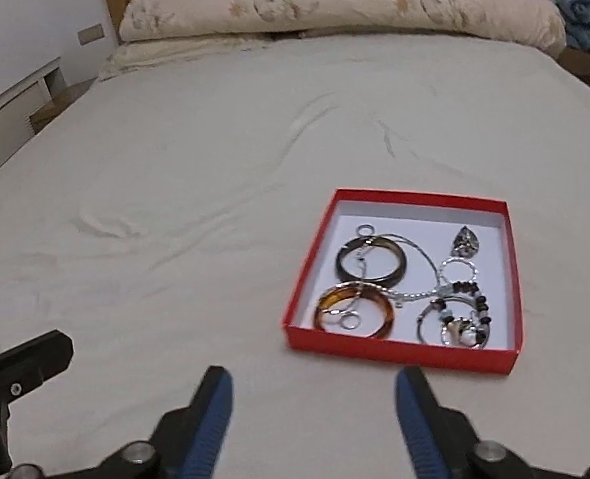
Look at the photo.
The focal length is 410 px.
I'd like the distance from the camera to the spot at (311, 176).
575 mm
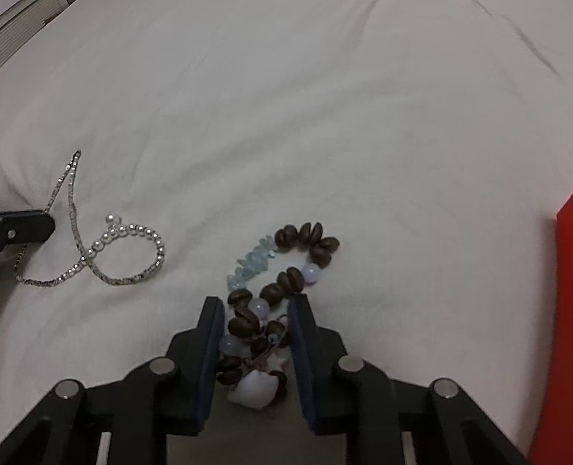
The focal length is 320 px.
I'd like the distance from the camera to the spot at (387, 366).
99 mm
